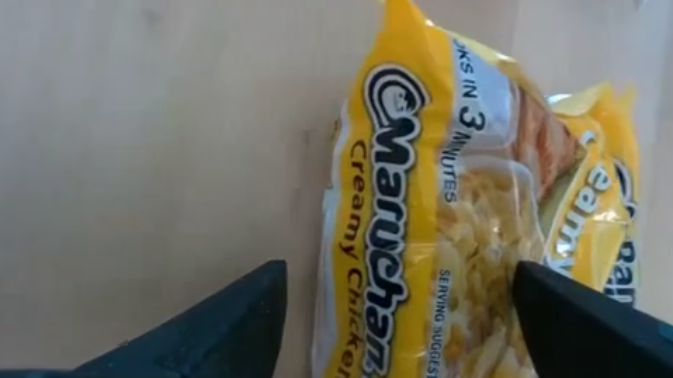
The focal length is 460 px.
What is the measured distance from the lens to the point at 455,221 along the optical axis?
0.09 meters

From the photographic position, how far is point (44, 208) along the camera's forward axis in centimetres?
9.3

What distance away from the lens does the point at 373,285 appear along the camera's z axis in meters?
0.09

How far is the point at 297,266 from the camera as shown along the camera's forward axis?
11.8 centimetres

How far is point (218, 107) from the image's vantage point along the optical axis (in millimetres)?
110

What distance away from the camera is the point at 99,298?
0.319 ft

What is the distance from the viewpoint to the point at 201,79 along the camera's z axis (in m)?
0.11

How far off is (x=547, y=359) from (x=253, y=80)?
0.09m

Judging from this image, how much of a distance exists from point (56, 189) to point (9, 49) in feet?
0.09

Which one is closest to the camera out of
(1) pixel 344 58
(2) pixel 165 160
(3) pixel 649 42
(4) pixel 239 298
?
(4) pixel 239 298

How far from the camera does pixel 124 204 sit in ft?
0.33

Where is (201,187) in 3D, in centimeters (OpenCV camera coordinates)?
(-3.1, 0.0, 10.7)

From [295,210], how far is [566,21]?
0.13 meters

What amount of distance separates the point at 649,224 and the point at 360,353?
16.7 cm

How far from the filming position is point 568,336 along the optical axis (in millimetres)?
80

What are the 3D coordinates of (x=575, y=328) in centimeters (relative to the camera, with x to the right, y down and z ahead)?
(4.3, 2.5, 7.8)

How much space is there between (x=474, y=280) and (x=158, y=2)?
3.63 inches

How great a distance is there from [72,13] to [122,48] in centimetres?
1.1

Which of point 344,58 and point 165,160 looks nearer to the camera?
point 165,160

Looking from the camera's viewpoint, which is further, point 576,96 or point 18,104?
point 576,96

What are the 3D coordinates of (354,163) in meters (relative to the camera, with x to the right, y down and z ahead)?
(0.004, -0.005, 0.091)

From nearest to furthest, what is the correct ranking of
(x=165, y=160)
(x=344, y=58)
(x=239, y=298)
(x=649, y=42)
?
(x=239, y=298), (x=165, y=160), (x=344, y=58), (x=649, y=42)
